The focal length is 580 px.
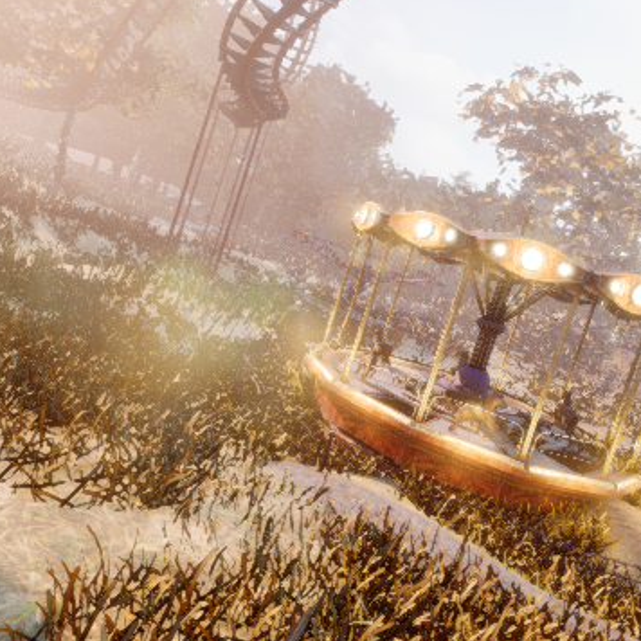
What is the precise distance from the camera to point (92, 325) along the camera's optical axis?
12954 millimetres

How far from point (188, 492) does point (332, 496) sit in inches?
105

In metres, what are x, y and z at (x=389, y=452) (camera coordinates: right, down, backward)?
(1.34, 2.48, -11.29)

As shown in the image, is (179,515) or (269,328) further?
(269,328)

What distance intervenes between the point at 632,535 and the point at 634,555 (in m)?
0.48

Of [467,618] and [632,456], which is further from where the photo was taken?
[632,456]

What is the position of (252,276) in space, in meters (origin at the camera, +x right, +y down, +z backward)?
(-4.43, -3.06, -38.06)

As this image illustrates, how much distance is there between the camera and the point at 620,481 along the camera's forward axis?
11.2 m

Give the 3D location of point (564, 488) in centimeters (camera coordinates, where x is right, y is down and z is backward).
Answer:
(442, 300, -1063)

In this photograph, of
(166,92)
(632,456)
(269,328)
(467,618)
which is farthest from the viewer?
(166,92)

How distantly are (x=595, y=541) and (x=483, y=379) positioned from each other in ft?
15.0

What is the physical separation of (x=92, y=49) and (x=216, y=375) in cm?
2813

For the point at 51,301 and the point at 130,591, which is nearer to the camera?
the point at 130,591

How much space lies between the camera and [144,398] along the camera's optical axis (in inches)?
315

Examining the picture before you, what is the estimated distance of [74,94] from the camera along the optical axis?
38090mm

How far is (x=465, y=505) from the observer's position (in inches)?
386

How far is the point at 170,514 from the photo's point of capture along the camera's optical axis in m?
5.46

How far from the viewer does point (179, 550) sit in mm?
4963

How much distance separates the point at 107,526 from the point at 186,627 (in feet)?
5.11

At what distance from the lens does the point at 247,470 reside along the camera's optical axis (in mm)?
6737

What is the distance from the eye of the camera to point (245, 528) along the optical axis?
5692mm

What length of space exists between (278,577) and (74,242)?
2624 centimetres

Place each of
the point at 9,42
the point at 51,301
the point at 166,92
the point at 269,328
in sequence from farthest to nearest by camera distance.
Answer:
the point at 166,92 → the point at 9,42 → the point at 269,328 → the point at 51,301
